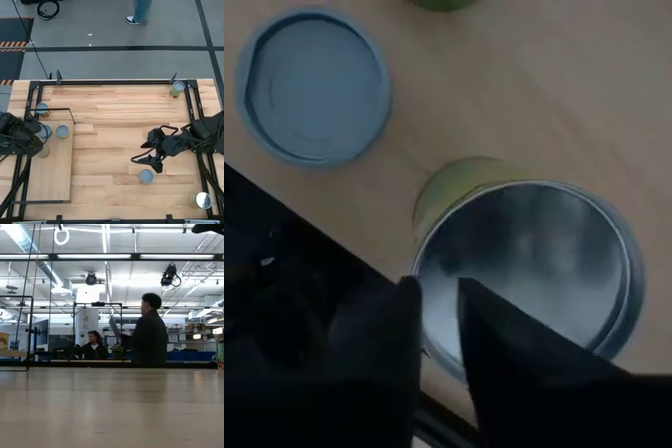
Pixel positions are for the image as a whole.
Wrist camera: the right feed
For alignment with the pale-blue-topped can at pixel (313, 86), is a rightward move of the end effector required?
no
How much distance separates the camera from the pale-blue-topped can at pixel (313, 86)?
Looks like 177 millimeters.
